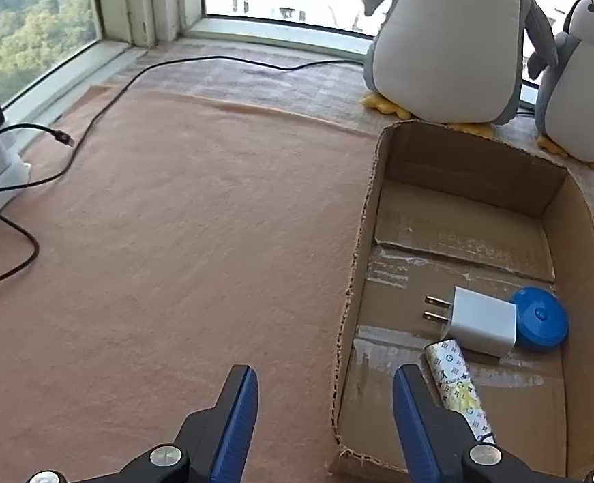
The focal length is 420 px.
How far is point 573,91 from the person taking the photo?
37.1 cm

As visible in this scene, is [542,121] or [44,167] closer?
[44,167]

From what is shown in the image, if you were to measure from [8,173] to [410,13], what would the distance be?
426mm

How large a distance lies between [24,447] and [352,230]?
28.4 cm

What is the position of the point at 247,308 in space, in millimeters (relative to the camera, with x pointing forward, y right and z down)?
(276, -33, 44)

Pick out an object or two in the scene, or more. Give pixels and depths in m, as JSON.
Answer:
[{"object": "white plug charger", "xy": [483, 322], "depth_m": 0.242}, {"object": "patterned white tube", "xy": [459, 386], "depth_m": 0.222}, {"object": "round blue case", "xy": [541, 318], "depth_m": 0.254}, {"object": "box", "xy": [586, 304], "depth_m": 0.239}]

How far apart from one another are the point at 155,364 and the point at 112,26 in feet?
1.689

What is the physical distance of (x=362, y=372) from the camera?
0.242 m

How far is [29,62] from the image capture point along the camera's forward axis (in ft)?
1.368

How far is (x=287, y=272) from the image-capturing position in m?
0.296

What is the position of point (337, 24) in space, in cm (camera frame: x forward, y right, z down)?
(54.5, 5.3, -31.3)

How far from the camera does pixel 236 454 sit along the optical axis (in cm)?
8.6

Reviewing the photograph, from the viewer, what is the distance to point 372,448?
0.210 meters

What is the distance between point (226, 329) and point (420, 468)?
0.655ft

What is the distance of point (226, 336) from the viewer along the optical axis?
10.28 inches

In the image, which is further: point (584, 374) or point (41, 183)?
point (41, 183)

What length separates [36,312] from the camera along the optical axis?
0.265m

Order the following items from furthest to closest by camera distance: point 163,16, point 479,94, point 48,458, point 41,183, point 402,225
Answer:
point 163,16
point 479,94
point 41,183
point 402,225
point 48,458
